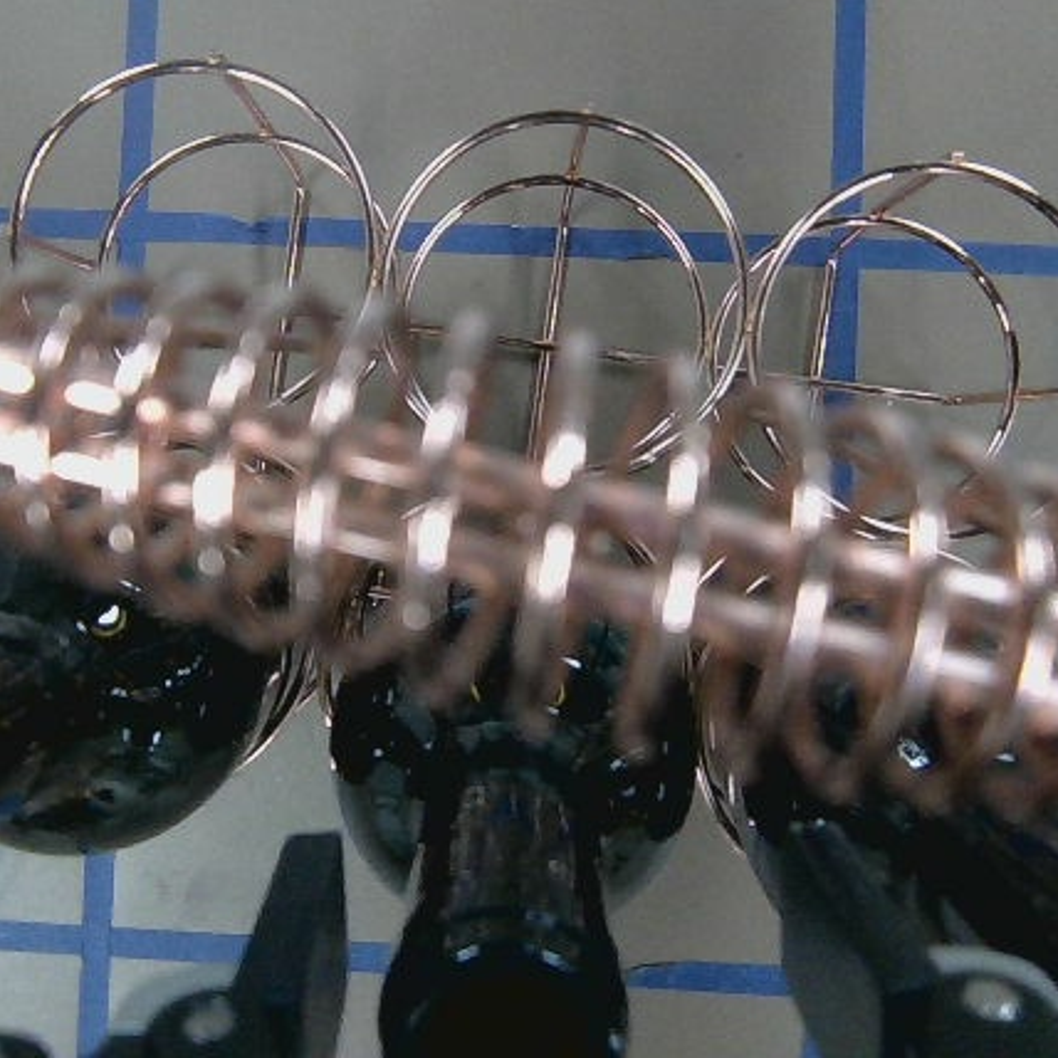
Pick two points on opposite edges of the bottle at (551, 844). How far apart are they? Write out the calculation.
True size ≈ 5.8 cm
Edge pixels: (374, 864), (674, 831)
Apparent size = sqrt((674 - 374)^2 + (864 - 831)^2) = 302 px
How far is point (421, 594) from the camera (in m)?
0.13
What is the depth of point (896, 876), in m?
0.19
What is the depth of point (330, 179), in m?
0.38
